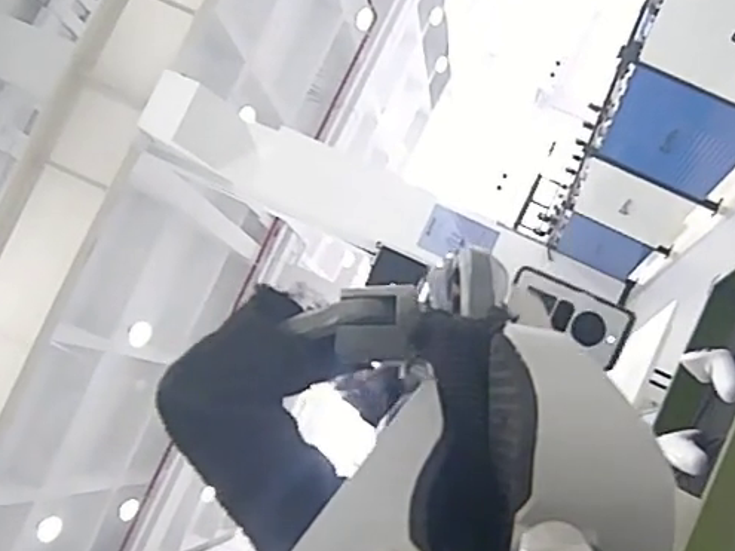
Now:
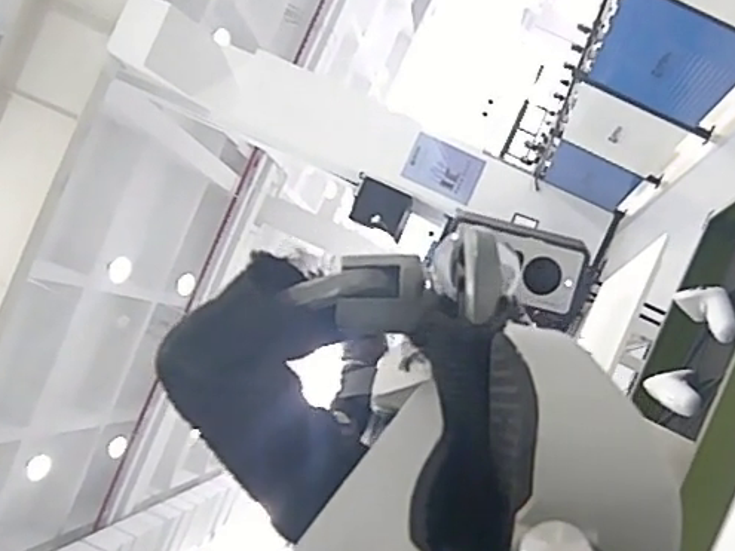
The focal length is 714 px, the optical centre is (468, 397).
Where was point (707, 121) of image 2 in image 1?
[715, 194]
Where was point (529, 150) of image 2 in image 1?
[541, 222]
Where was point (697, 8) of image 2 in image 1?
[703, 88]
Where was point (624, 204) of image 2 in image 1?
[635, 273]
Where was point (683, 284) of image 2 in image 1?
[689, 346]
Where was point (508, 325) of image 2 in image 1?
moved
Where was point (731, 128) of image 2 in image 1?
out of view
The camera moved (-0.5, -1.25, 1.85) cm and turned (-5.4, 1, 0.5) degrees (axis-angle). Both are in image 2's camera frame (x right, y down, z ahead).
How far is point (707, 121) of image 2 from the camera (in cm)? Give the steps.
Match in image 1: (715, 194)
Lens distortion: small
Without the rotation = (715, 194) rotated by (5.4, -1, -0.5) degrees = (707, 118)
Shift in y = 118 - 121 = -3 px, too small to triangulate
Estimated depth ≈ 472.3 cm
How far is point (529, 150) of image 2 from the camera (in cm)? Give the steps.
Match in image 1: (541, 222)
Lens distortion: small
Without the rotation = (541, 222) rotated by (5.4, -1, -0.5) degrees = (528, 149)
Shift in x = 528 - 529 = -1 px, too small to triangulate
Estimated depth ≈ 615.1 cm
